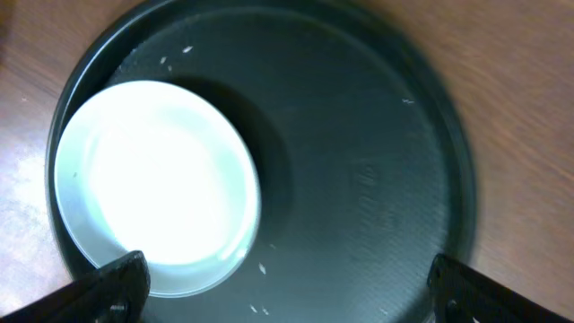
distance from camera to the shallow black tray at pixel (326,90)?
23.1 centimetres from the camera.
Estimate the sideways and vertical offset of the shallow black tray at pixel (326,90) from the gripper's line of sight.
Approximately 3.2 centimetres to the right and 2.6 centimetres up.
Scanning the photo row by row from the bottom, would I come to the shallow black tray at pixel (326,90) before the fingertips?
No.
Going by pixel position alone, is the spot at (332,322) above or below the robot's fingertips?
The spot at (332,322) appears below the robot's fingertips in the photo.
